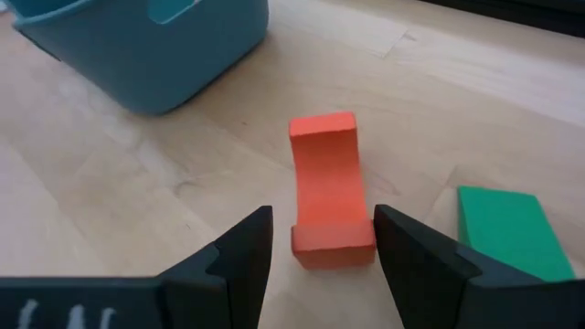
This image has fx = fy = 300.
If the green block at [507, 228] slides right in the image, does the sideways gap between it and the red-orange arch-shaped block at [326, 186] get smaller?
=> no
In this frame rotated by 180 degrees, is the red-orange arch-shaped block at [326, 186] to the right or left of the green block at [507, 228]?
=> right
